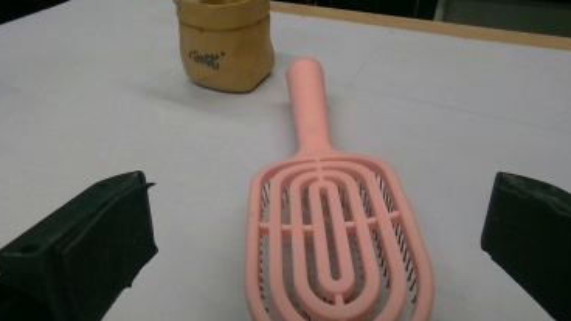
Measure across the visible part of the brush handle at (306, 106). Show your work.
Real size ≈ 2.3 cm
Edge pixels: (292, 108), (326, 104)
Size in pixels = √((326 − 292)² + (108 − 104)²) = 34 px
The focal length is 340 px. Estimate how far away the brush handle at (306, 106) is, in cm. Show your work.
Depth = focal length × real size ÷ size in pixels = 340 × 2.3 ÷ 34 = 23.0 cm
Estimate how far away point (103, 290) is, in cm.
6.8
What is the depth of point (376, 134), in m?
0.248
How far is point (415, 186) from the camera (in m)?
0.207
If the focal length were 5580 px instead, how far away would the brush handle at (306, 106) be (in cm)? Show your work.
Depth = focal length × real size ÷ size in pixels = 5580 × 2.3 ÷ 34 = 377.5 cm
